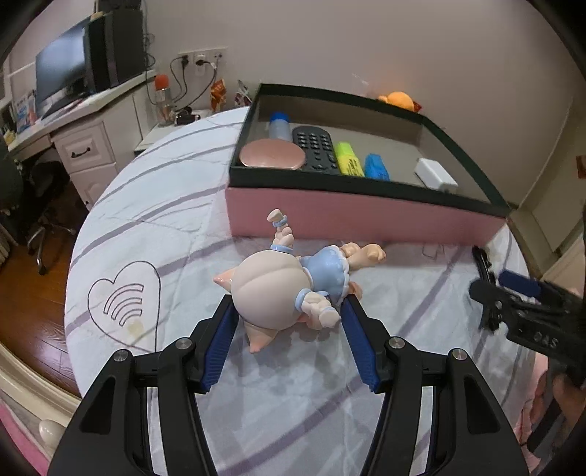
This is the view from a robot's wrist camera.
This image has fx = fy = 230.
In terms of distance to the camera, which is greater: pixel (234, 292) or pixel (439, 345)? -> pixel (439, 345)
Let me know the depth of pixel (365, 365). Give it in cm. -> 7.0
So how far away from us is pixel (326, 186) in this picture (cm)? -> 13.2
